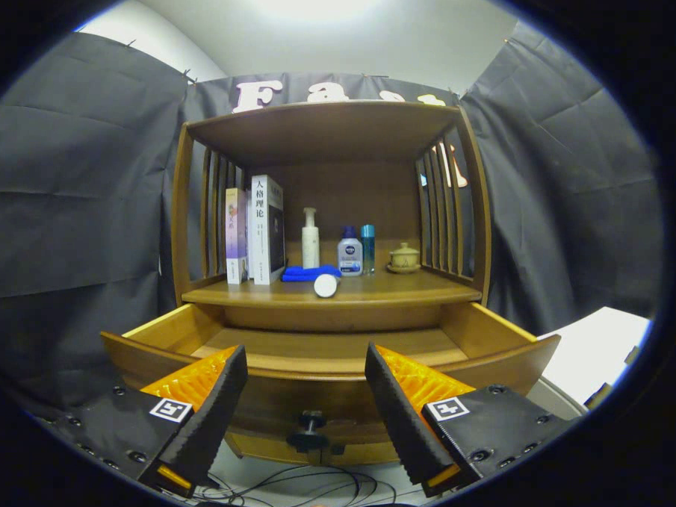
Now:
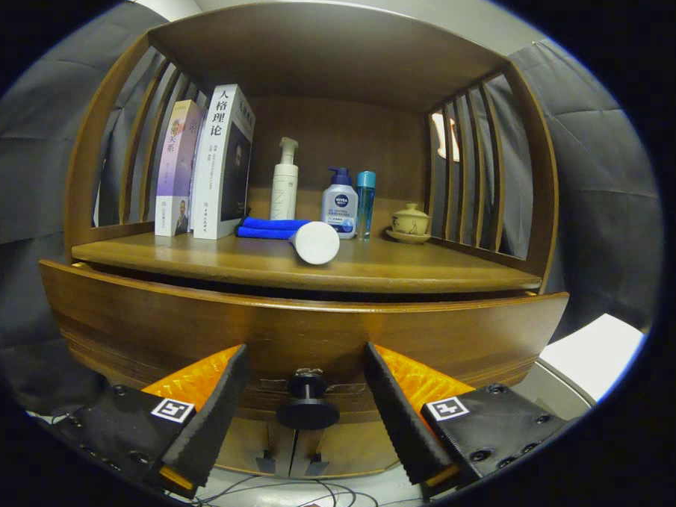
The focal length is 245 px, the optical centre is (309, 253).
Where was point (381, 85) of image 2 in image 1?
[372, 147]
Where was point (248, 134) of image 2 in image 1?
[280, 205]
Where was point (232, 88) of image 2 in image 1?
[264, 178]
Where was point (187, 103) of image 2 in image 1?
[235, 190]
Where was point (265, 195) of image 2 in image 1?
[298, 249]
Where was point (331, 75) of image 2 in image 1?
[332, 146]
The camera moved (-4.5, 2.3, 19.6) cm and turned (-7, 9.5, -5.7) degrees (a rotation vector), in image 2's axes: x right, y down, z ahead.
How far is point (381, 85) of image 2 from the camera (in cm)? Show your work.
Same point in image 1: (372, 147)
Lens distortion: too large to triangulate
Depth ≈ 40.2 cm
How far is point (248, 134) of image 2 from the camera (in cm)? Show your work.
Same point in image 1: (280, 205)
Lens distortion: too large to triangulate
Depth ≈ 41.8 cm
